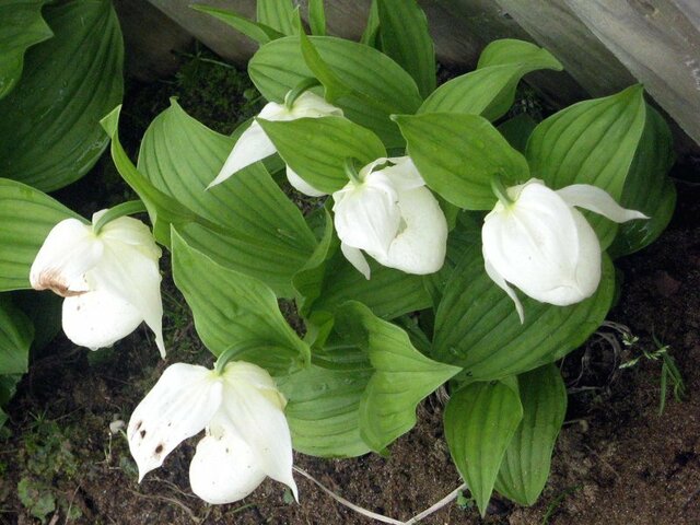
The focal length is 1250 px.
Q1. the depth at the pleated green leaf at pixel (x=228, y=203), in millimetres?
A1. Estimated at 749 mm.

Q2. For this image, determine the depth of the white sepal at pixel (x=259, y=419). Report lengths in millimetres.
A2. It's about 616 mm away.

Q3. Order the point at (x=393, y=189) and the small weed sprout at pixel (x=665, y=369) by distance to the camera: which is closest?
A3. The point at (x=393, y=189) is in front.

Q4. What's the depth to the point at (x=93, y=23), in millimetres?
A4. It's about 917 mm away.

Q5. Which would the camera see as farther away: the white lady's slipper orchid flower at pixel (x=225, y=427) or the point at (x=112, y=415)?
A5. That's the point at (x=112, y=415).

